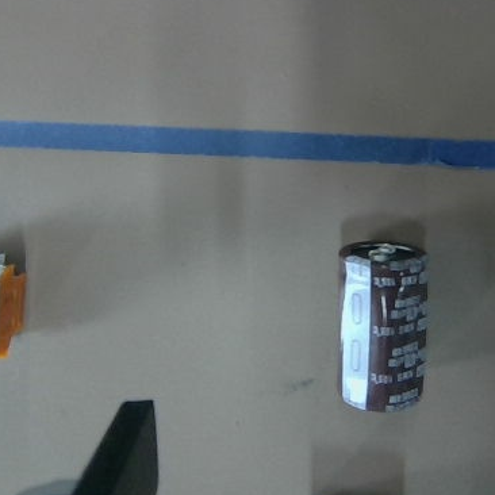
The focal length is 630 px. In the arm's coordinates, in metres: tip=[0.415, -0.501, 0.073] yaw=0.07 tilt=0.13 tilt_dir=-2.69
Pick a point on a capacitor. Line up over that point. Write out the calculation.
Capacitor: pixel (384, 273)
Where the gripper would land: (347, 344)
Error right in the image ≈ 0.012 m
Error up in the image ≈ 0.024 m
Image right, in the arm's axes = (cos(yaw), sin(yaw)) = (cos(0.07), sin(0.07)) = (0.998, 0.070)
Image up, in the arm's axes = (-sin(yaw), cos(yaw)) = (-0.070, 0.998)
Move = error right × image right + error up × image up = 0.012 × (0.998, 0.070) + 0.024 × (-0.070, 0.998) = (0.010, 0.025) m
Target = tip + move = (0.415, -0.501) + (0.010, 0.025) = (0.425, -0.476) m
Distance to move = √(0.010² + 0.025²) = 0.027 m
Lined up already (within 0.02 m)? 0.027 ≥ 0.02, so no
